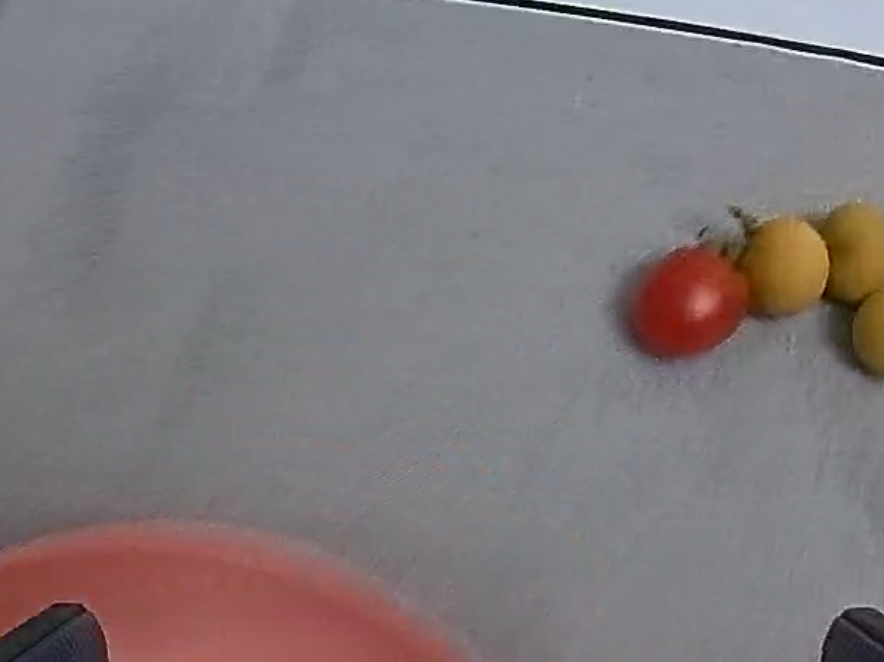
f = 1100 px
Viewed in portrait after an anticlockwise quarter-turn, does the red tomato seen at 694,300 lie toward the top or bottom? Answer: top
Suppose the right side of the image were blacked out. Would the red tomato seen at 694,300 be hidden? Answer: yes
